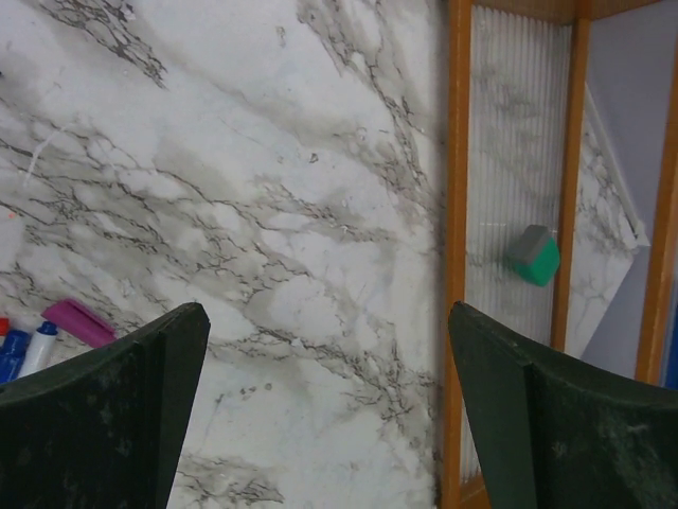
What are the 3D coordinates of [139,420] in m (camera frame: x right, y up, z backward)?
(-0.049, -0.039, -0.099)

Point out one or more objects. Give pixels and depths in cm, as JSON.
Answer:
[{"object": "magenta cap", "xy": [76, 321], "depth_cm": 22.1}]

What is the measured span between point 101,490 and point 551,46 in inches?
19.13

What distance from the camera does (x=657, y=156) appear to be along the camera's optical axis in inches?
15.98

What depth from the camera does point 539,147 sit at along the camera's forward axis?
16.67 inches

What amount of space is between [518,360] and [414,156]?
271 mm

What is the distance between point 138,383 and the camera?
98 millimetres

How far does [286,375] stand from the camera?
0.308 m

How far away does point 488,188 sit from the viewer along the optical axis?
38.3cm

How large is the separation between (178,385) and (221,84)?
0.193 m

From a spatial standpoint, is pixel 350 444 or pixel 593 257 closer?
pixel 350 444

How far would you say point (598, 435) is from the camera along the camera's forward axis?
0.061 meters

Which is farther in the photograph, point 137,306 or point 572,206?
point 572,206

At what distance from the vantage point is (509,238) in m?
0.419

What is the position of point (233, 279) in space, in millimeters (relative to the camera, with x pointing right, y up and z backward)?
(-72, -14, -274)

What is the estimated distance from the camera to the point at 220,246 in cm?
26.5

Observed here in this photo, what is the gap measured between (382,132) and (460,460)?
1.143ft

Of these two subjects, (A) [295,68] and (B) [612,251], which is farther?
(B) [612,251]
